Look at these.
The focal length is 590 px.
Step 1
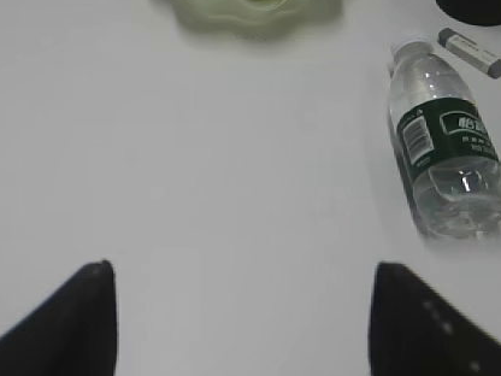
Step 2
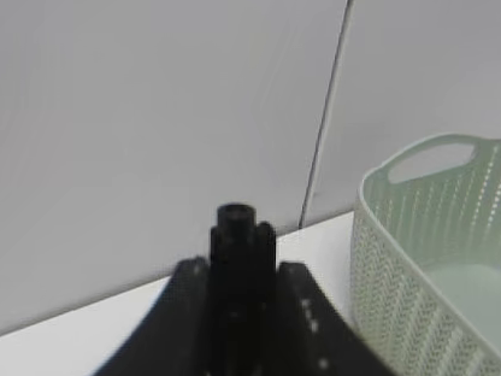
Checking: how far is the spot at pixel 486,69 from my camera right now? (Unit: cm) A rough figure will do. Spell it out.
forty-two centimetres
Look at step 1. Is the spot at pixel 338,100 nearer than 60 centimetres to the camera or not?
yes
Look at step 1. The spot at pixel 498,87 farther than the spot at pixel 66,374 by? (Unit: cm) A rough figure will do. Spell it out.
forty-two centimetres
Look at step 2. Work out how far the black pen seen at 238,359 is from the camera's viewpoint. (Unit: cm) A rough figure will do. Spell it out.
eleven centimetres
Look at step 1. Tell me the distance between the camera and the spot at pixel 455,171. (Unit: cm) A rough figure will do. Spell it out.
thirty-nine centimetres
